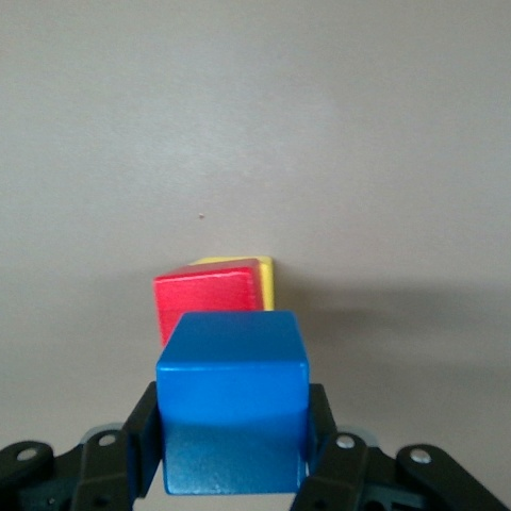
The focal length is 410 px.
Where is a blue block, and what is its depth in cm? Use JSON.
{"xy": [232, 367], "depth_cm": 13.3}
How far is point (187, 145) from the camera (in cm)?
28.9
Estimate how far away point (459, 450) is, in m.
0.298
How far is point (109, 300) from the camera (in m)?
0.303
